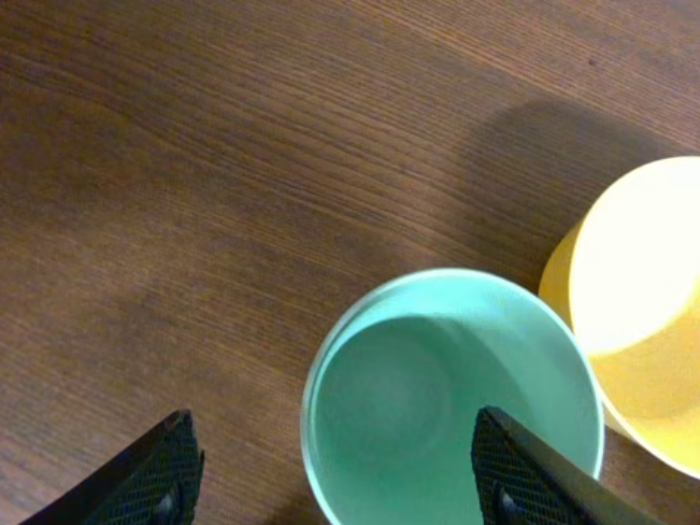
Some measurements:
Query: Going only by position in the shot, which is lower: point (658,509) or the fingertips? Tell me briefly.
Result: In the shot, point (658,509) appears lower than the fingertips.
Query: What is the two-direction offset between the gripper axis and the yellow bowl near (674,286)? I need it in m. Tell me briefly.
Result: Move 0.157 meters right and 0.034 meters down.
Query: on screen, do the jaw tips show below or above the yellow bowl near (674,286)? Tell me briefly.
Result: The jaw tips appear below the yellow bowl near (674,286) in the photo.
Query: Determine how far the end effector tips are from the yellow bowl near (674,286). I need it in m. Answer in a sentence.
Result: The gap from the gripper tips to the yellow bowl near (674,286) is around 0.204 meters.
